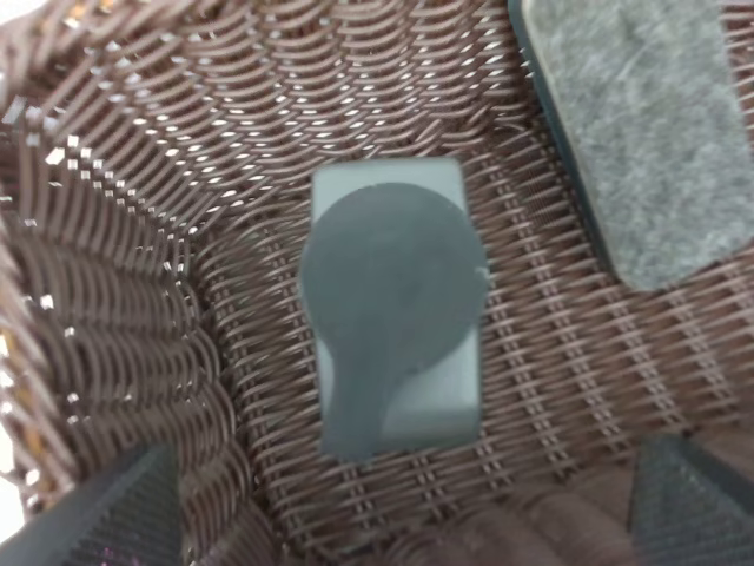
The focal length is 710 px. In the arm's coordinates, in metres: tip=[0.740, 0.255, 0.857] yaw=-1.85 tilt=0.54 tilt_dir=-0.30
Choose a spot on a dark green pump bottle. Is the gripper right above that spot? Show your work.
Dark green pump bottle: pixel (395, 311)
Where the gripper would land: (397, 450)
Gap right in the image ~ -0.001 m
Gap up in the image ~ 0.026 m
Image right, in the arm's axes = (cos(yaw), sin(yaw)) = (cos(-1.85), sin(-1.85)) = (-0.276, -0.961)
Image up, in the arm's axes = (-sin(yaw), cos(yaw)) = (0.961, -0.276)
Move = gap right * image right + gap up * image up = -0.001 * (-0.276, -0.961) + 0.026 * (0.961, -0.276) = (0.025, -0.006) m
Goal = tip + move = (0.740, 0.255) + (0.025, -0.006) = (0.765, 0.249) m
Distance to move = sqrt(0.025**2 + (-0.006)**2) = 0.026 m
Lined up (within 0.02 m)? 0.026 >= 0.02, so no
